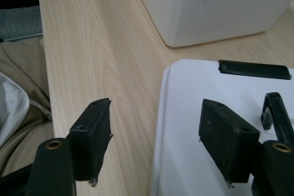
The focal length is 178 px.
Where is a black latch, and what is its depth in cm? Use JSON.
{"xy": [253, 68], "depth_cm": 18.2}
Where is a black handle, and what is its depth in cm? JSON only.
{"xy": [275, 112], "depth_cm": 11.4}
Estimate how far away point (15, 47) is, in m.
0.34
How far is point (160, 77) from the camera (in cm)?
21.2
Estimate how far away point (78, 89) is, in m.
0.20
